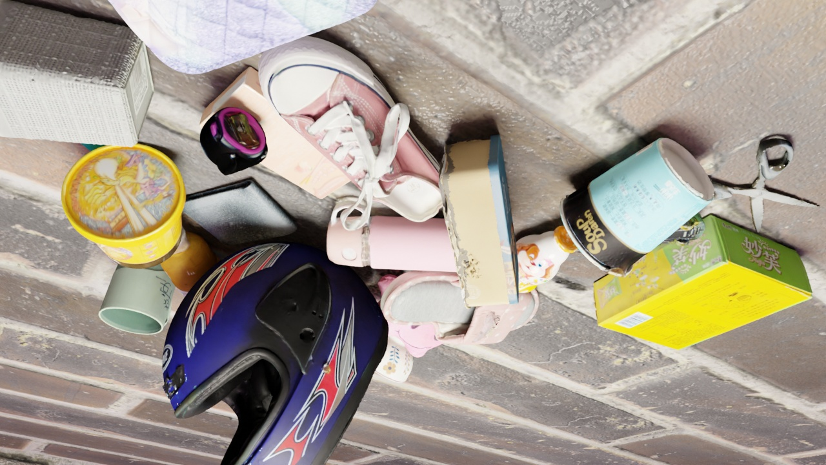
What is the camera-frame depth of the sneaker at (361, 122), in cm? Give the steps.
Opposite edges: (301, 37), (416, 222)
Physical size parallel to the image plane ≈ 20.2 cm
Apparent size = √((416 - 301)² + (222 - 37)²) = 218 px
Focal length ≈ 590 px
Depth = focal length · physical size / apparent size = 590 · 20.2 / 218 = 54.7 cm
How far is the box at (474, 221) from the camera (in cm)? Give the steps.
Opposite edges: (467, 141), (489, 305)
Physical size parallel to the image plane ≈ 17.2 cm
Apparent size = √((489 - 467)² + (305 - 141)²) = 165 px
Depth = focal length · physical size / apparent size = 590 · 17.2 / 165 = 61.5 cm
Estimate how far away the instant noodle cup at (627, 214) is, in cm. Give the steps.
Opposite edges: (576, 247), (702, 166)
Physical size parallel to the image plane ≈ 15.4 cm
Apparent size = √((702 - 576)² + (247 - 166)²) = 150 px
Depth = focal length · physical size / apparent size = 590 · 15.4 / 150 = 60.6 cm
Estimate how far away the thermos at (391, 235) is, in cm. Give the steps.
Opposite edges: (327, 230), (452, 248)
Physical size parallel to the image plane ≈ 15.4 cm
Apparent size = √((452 - 327)² + (248 - 230)²) = 126 px
Depth = focal length · physical size / apparent size = 590 · 15.4 / 126 = 72.1 cm
